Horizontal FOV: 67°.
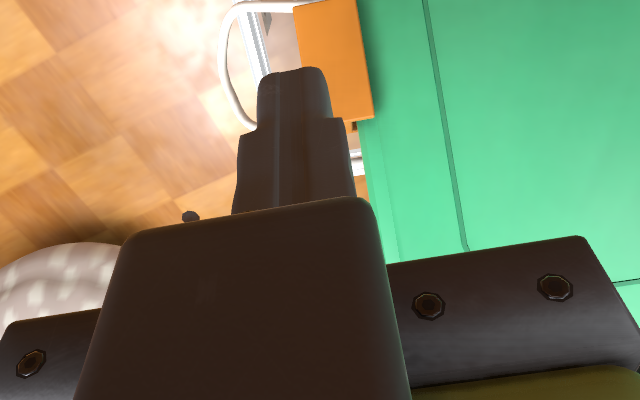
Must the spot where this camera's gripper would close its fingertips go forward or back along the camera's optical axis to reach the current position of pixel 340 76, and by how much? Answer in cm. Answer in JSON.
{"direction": "forward", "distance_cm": 3.8}

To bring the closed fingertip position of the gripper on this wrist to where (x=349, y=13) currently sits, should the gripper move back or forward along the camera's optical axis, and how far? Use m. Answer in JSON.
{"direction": "forward", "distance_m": 0.037}

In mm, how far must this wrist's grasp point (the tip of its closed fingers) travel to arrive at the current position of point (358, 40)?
55

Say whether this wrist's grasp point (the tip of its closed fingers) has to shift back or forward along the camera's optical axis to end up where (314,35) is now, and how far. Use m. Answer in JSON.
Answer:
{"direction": "forward", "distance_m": 0.039}

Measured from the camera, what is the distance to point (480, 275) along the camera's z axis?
2.80 inches

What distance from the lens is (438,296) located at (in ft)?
0.229

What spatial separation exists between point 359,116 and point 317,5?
0.048 metres

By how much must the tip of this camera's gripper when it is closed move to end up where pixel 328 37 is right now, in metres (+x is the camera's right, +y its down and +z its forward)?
(0.010, -0.036, 0.038)

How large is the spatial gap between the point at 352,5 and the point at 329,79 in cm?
3.1

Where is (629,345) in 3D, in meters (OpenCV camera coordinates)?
(0.039, 0.018, 0.060)

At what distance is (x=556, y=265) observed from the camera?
7.0cm

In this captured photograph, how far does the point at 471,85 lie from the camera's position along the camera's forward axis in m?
0.195

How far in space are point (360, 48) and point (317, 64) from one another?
0.018 meters

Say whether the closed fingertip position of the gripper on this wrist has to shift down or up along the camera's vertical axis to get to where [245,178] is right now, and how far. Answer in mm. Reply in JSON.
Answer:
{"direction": "down", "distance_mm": 25}

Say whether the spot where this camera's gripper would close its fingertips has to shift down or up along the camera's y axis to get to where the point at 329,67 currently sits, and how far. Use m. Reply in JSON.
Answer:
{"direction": "up", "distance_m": 0.024}

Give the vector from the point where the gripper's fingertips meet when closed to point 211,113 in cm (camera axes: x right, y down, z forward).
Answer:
(-16.3, -10.5, 59.5)

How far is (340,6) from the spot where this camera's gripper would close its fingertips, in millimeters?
63

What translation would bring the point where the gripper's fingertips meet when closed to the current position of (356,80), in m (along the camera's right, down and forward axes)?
(0.022, -0.018, 0.038)

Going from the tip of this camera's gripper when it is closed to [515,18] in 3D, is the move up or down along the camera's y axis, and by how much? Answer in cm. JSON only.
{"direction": "up", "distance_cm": 4.3}

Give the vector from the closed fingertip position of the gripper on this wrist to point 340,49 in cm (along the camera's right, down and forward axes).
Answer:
(1.5, -3.1, 3.8)
